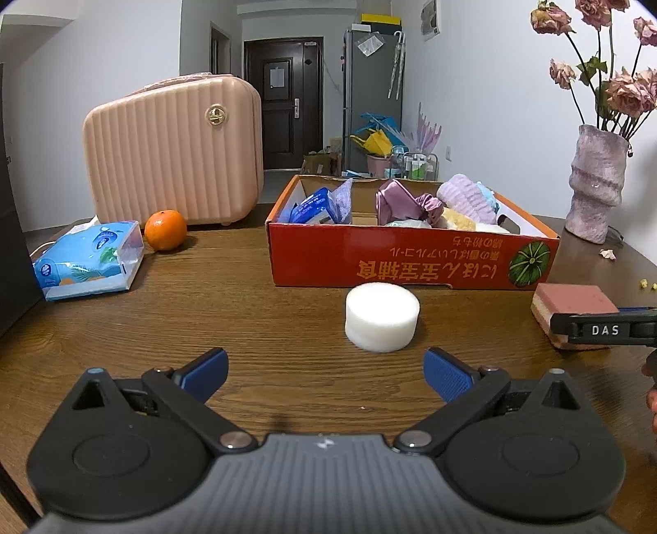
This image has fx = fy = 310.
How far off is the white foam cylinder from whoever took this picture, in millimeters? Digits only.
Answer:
223
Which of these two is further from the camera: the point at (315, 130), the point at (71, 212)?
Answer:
point at (315, 130)
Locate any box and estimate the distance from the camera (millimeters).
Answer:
(411, 263), 298 mm
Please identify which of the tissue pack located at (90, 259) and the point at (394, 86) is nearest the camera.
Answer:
tissue pack located at (90, 259)
